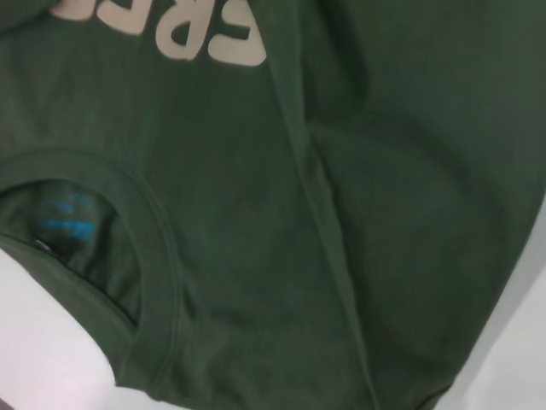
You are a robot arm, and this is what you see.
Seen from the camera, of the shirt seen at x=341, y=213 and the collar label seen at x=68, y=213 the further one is the collar label.
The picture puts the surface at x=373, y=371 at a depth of 241 millimetres.
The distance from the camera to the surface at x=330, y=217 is 257 millimetres.
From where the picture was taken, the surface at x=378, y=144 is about 248 millimetres away.
